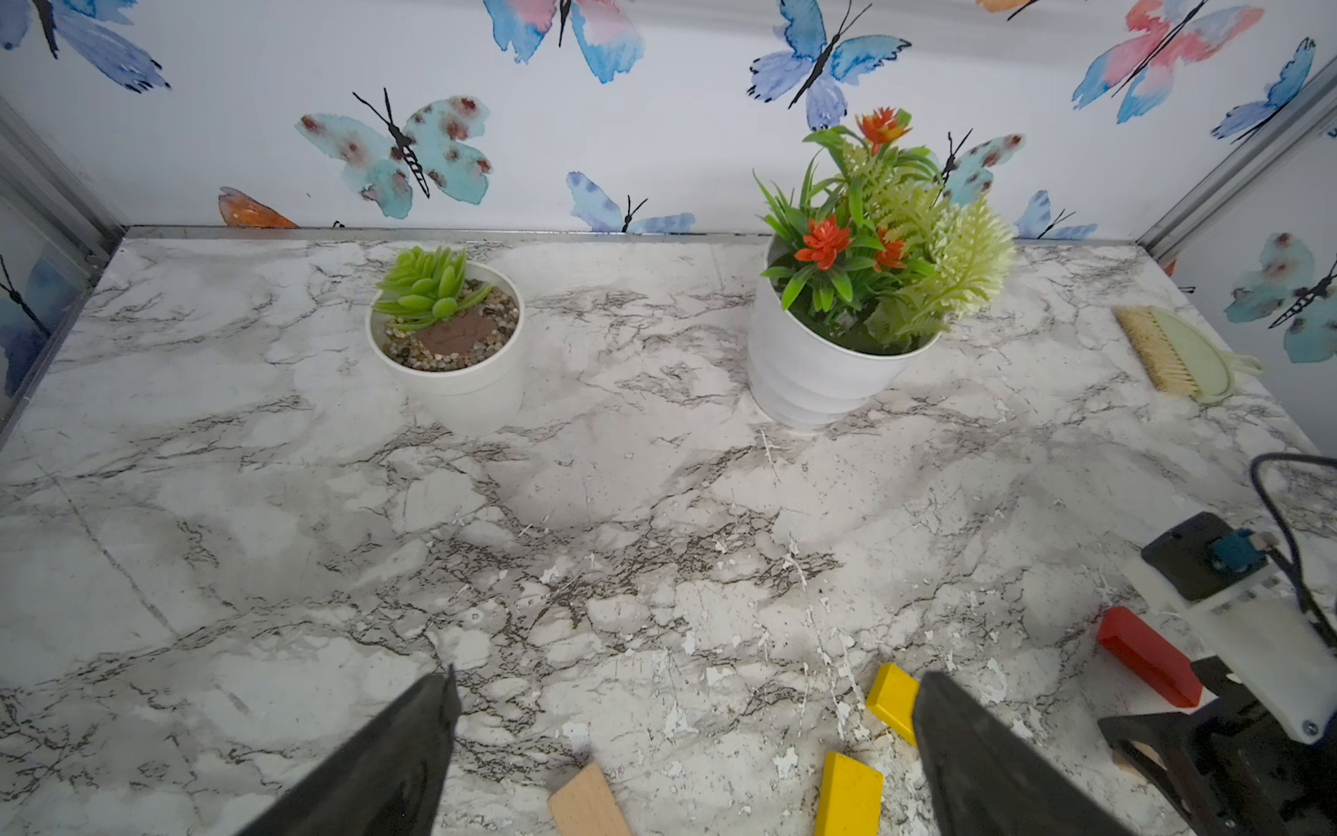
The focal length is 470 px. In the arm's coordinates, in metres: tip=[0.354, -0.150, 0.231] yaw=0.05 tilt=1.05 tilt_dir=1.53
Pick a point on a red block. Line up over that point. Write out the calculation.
Red block: at (1130, 639)
Going straight down, the gripper lands at: (614, 730)
Offset right in the picture ≈ 0.356 m
Offset up in the picture ≈ 0.051 m
Picture right, in the arm's axes = (cos(yaw), sin(yaw)) = (cos(0.05), sin(0.05)) = (0.999, 0.050)
Picture up, in the arm's axes = (-sin(yaw), cos(yaw)) = (-0.050, 0.999)
Move = offset right × picture right + offset up × picture up = 0.356 × (0.999, 0.050) + 0.051 × (-0.050, 0.999) = (0.353, 0.069) m
Goal = tip + move = (0.354, -0.150) + (0.353, 0.069) = (0.707, -0.081) m
Distance to move = √(0.353² + 0.069²) = 0.360 m
Lined up to begin with (within 0.02 m)? 0.360 ≥ 0.02, so no
